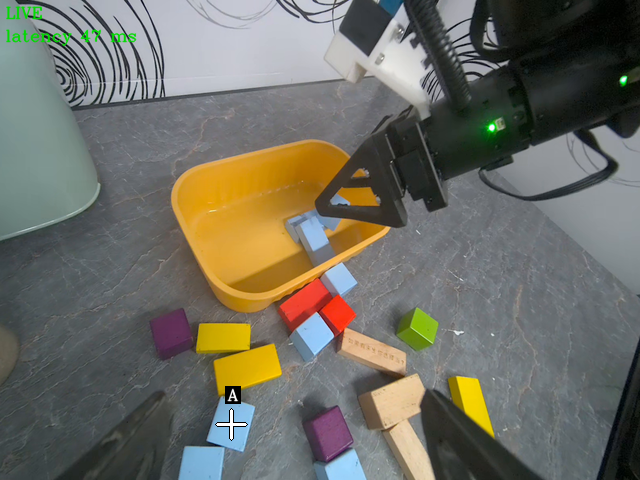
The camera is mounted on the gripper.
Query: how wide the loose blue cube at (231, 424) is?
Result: Approx. 3.0 cm
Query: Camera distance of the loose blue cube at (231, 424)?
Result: Approx. 21.3 cm
